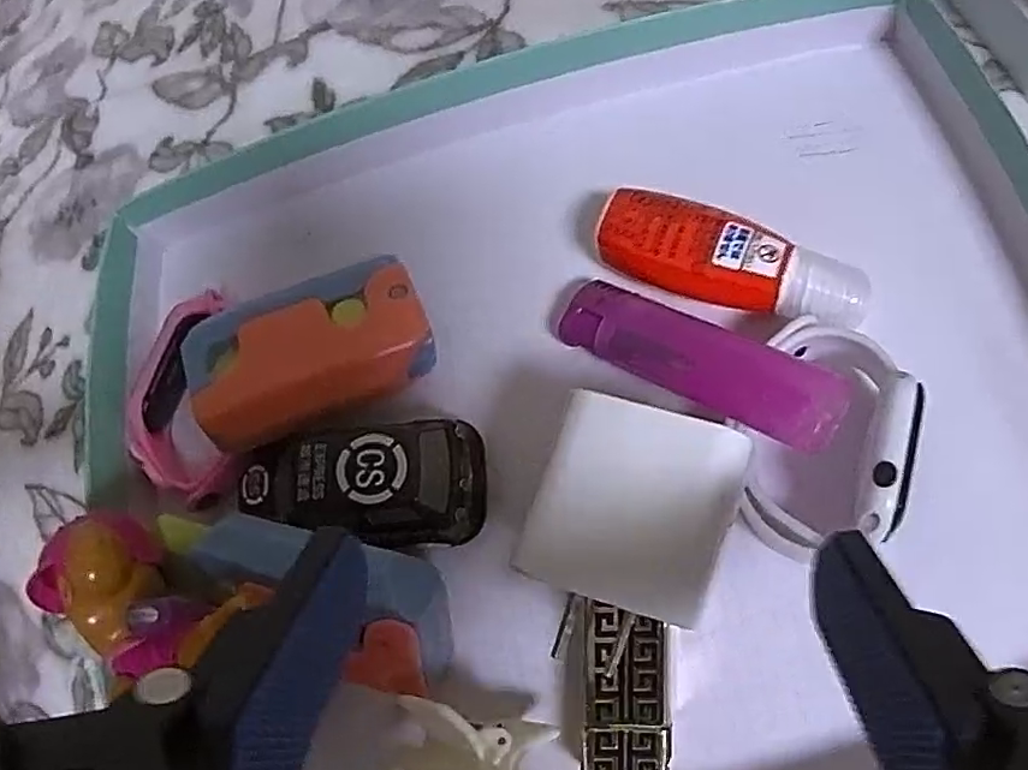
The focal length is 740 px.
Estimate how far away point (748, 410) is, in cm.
16.5
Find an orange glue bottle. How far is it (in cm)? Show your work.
Pixel: (672, 244)
Edges: (597, 223), (867, 300)
Apparent size = √((867 - 597)² + (300 - 223)²) = 281 px
Actual size ≈ 7.5 cm
Depth = focal length · actual size / apparent size = 740 · 7.5 / 281 = 19.8 cm
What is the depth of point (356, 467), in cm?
17.5
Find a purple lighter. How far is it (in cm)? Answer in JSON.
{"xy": [738, 380], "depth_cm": 16.8}
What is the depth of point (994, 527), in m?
0.173
